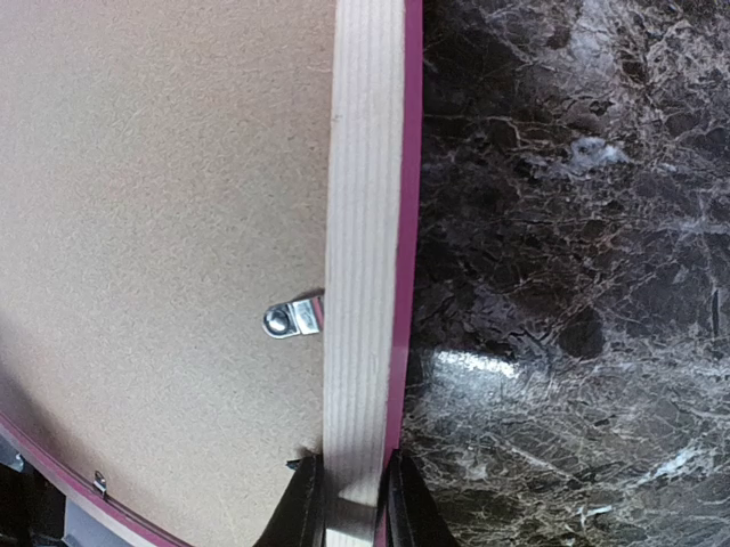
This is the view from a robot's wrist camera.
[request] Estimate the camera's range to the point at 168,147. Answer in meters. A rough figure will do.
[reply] 0.11 m
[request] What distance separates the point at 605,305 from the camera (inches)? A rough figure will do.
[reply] 4 in
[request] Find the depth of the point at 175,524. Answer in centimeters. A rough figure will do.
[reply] 14 cm
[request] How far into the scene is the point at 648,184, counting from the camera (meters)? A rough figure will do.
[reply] 0.09 m
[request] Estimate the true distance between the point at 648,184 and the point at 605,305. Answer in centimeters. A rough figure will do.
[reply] 4 cm
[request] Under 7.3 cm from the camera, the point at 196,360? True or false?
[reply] false
